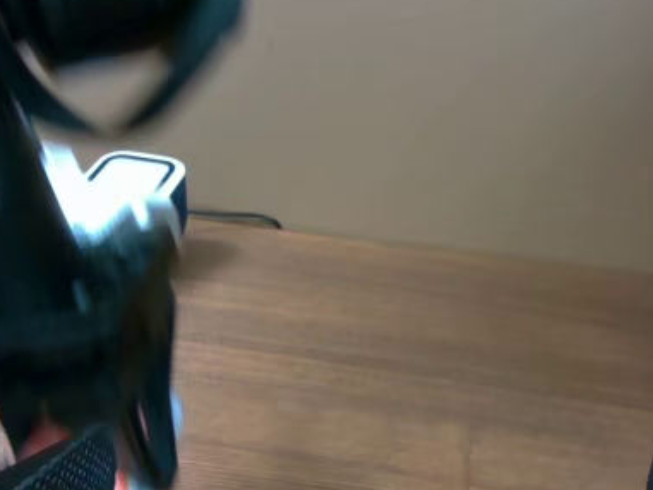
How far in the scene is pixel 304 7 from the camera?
55.4cm

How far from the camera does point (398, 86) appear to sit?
572mm

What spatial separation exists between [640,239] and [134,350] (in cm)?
60.2

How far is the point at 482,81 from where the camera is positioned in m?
0.556

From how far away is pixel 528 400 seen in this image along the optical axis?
0.396 m

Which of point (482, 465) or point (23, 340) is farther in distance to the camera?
point (482, 465)

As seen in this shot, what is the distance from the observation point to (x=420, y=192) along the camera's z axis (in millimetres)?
616

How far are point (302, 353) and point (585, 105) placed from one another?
0.383 metres

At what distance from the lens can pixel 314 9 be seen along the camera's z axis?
0.553 meters

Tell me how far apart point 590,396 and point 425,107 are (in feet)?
1.072

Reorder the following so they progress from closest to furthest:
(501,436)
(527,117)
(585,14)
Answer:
(501,436) → (585,14) → (527,117)

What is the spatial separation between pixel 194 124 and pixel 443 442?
17.05 inches

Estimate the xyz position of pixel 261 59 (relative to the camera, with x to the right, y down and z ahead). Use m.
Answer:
(-0.065, -0.191, 0.582)

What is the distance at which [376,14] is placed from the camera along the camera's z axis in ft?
1.790

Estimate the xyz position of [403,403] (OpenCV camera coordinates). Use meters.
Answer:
(0.055, 0.112, 0.387)

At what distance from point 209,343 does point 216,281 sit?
0.099 metres

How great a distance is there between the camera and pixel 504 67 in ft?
1.796

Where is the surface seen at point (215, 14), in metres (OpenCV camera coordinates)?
(-0.032, -0.066, 0.165)

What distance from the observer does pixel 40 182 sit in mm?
154

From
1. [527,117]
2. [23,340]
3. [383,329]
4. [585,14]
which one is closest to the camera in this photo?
[23,340]

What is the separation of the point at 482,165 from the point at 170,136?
13.53 inches

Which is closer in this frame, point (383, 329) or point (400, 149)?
point (383, 329)
